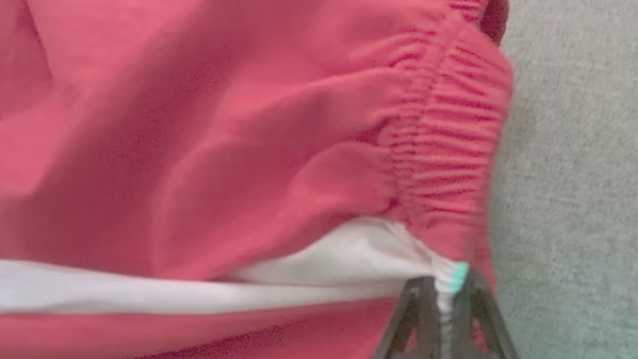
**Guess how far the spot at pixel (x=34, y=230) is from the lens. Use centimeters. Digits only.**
14.3

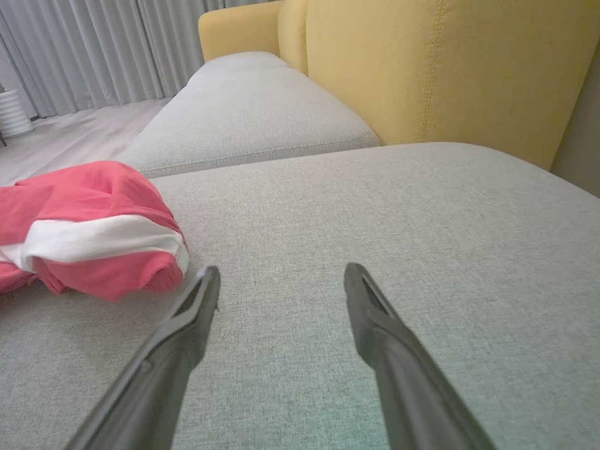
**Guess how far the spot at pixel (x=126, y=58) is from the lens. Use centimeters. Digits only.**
319.2

